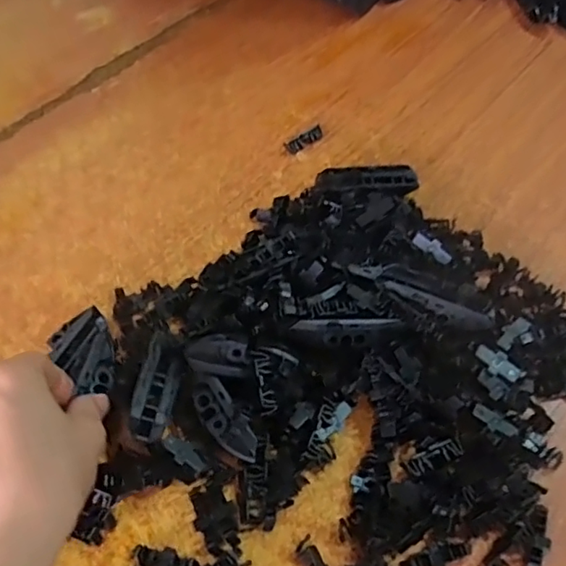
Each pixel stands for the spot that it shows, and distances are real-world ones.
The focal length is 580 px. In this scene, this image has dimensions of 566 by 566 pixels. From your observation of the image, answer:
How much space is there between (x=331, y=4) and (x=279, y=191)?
0.792 feet

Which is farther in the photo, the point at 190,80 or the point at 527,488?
the point at 190,80

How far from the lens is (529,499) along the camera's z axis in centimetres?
30.1

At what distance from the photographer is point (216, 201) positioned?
432mm

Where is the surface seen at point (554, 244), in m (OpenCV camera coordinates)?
(0.189, -0.027, 0.401)

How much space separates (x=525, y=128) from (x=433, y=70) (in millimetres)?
102

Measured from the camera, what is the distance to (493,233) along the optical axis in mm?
412

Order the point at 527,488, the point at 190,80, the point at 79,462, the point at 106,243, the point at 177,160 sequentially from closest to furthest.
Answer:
1. the point at 79,462
2. the point at 527,488
3. the point at 106,243
4. the point at 177,160
5. the point at 190,80

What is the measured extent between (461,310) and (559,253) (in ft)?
0.37

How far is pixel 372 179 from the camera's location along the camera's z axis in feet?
1.38

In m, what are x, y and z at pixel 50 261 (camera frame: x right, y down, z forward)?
(-0.163, -0.015, 0.404)

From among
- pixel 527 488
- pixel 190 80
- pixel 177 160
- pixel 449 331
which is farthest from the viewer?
pixel 190 80

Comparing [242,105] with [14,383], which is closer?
[14,383]

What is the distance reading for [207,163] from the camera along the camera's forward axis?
0.46 m

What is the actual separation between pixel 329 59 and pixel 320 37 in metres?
0.03

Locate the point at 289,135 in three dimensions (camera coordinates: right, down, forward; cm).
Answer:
(0.5, -12.0, 47.2)

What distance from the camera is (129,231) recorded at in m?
0.42

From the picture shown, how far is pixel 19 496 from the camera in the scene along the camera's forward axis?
0.720 ft

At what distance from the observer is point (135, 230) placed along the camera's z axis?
0.42 metres

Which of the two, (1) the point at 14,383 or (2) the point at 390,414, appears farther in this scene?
(2) the point at 390,414

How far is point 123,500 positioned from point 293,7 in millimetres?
476

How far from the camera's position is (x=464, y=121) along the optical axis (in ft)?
1.55

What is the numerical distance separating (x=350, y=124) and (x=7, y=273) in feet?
0.94
